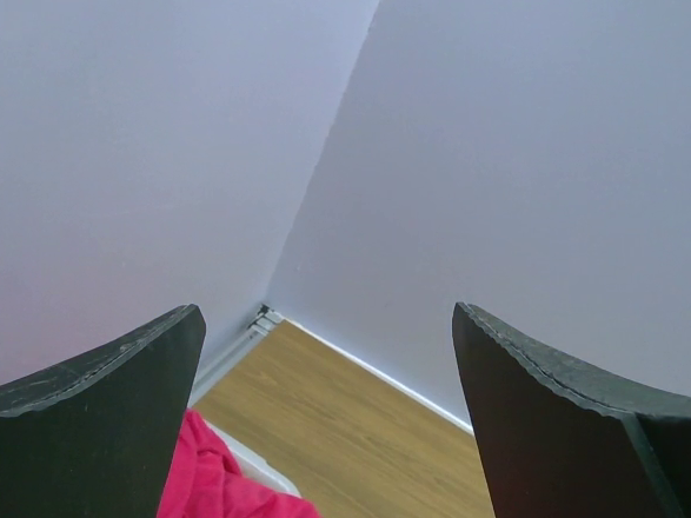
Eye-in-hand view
**Question:** how much further back is the point at (x=186, y=385) compared to the point at (x=12, y=458)
Reply in plain English.
**Answer:** About 72 mm further away.

**Question:** how much further back is the point at (x=131, y=206) compared to the point at (x=478, y=399)
Reply in plain English.
**Answer:** About 273 mm further away.

**Question:** how much further back is the point at (x=668, y=11) compared to the point at (x=198, y=42)
Reply in plain English.
**Answer:** About 173 mm further away.

**Question:** please estimate depth for the point at (x=70, y=411)
Reply in plain English.
**Answer:** The camera is 79 mm from the point at (x=70, y=411).

**Question:** Judging from the image, how far is the point at (x=668, y=11) from the point at (x=198, y=42)? Reply in plain English.
**Answer:** ~541 mm

**Question:** Measure the straight-line distance from the point at (x=70, y=411) to the point at (x=478, y=399). Reply in plain English.
**Answer:** I'd say 97 mm.

